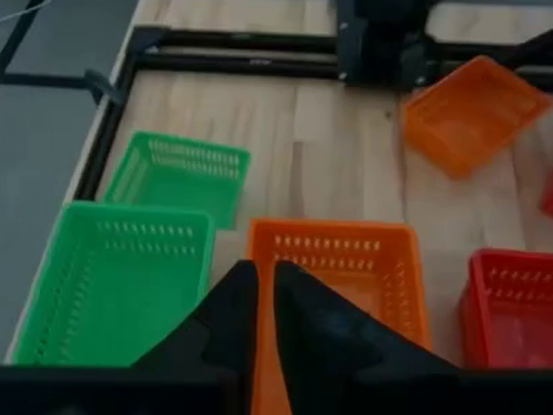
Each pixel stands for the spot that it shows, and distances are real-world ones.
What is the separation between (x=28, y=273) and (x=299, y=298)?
1.494 m

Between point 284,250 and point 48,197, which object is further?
point 48,197

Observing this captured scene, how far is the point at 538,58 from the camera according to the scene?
61.5 centimetres

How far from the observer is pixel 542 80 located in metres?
0.662

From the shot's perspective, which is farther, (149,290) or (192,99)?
(192,99)

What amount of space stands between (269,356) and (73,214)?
175mm

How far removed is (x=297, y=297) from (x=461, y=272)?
48.6 centimetres

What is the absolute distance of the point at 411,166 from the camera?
592mm

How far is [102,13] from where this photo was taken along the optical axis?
2.054 metres

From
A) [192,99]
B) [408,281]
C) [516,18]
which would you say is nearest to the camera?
[408,281]

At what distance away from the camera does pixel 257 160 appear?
586 mm

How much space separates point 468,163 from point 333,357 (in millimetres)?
534

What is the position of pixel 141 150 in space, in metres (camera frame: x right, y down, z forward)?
(-0.172, -0.072, 0.551)

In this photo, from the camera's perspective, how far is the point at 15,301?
1287 mm

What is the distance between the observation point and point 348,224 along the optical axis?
302mm

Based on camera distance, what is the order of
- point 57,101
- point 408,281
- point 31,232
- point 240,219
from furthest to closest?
point 57,101, point 31,232, point 240,219, point 408,281

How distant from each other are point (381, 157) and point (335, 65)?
0.166 meters

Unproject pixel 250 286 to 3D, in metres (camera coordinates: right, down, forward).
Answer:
(-0.005, 0.016, 0.089)

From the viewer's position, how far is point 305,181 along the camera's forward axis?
57.4 centimetres

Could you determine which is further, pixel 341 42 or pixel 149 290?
pixel 341 42

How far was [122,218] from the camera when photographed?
315 millimetres

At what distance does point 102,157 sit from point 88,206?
0.287 metres

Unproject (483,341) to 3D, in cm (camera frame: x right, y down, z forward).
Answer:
(12.2, 8.0, 27.8)
